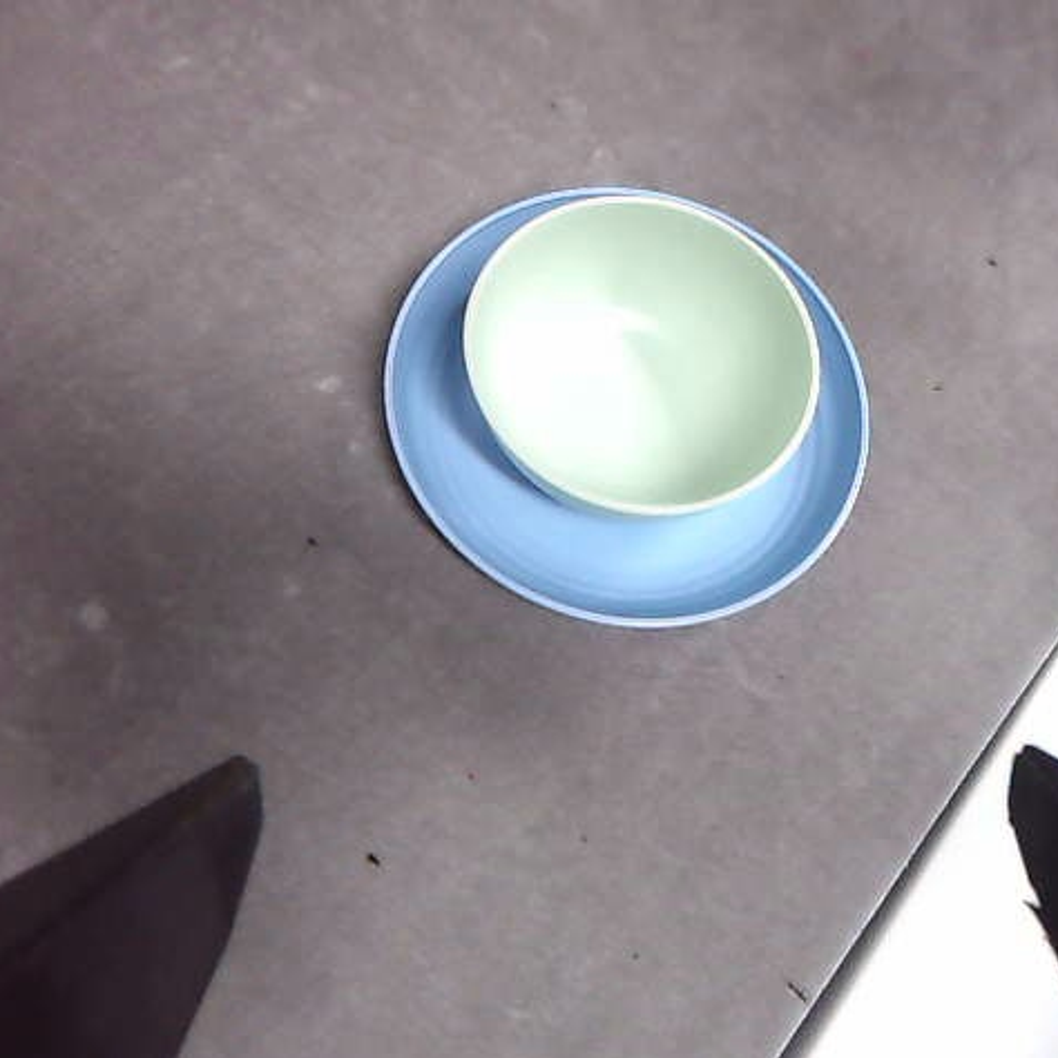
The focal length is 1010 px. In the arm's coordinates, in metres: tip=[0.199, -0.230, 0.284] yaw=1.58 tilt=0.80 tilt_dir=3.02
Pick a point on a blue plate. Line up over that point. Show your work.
Blue plate: at (601, 568)
Where the gripper would land: (548, 930)
Error right in the image ≈ 0.016 m
Error up in the image ≈ 0.136 m
Image right, in the arm's axes = (cos(yaw), sin(yaw)) = (cos(1.58), sin(1.58)) = (-0.009, 1.000)
Image up, in the arm's axes = (-sin(yaw), cos(yaw)) = (-1.000, -0.009)
Move = error right * image right + error up * image up = 0.016 * (-0.009, 1.000) + 0.136 * (-1.000, -0.009) = (-0.136, 0.015) m
Target = tip + move = (0.199, -0.230) + (-0.136, 0.015) = (0.063, -0.215) m
Distance to move = sqrt((-0.136)^2 + 0.015^2) = 0.137 m
Lined up to begin with (within 0.02 m)? 0.137 >= 0.02, so no
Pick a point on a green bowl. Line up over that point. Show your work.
Green bowl: at (646, 362)
Where the gripper would land: (548, 930)
Error right in the image ≈ 0.033 m
Error up in the image ≈ 0.231 m
Image right, in the arm's axes = (cos(yaw), sin(yaw)) = (cos(1.58), sin(1.58)) = (-0.009, 1.000)
Image up, in the arm's axes = (-sin(yaw), cos(yaw)) = (-1.000, -0.009)
Move = error right * image right + error up * image up = 0.033 * (-0.009, 1.000) + 0.231 * (-1.000, -0.009) = (-0.231, 0.031) m
Target = tip + move = (0.199, -0.230) + (-0.231, 0.031) = (-0.032, -0.199) m
Distance to move = sqrt((-0.231)^2 + 0.031^2) = 0.233 m
Lined up to begin with (within 0.02 m)? 0.233 >= 0.02, so no
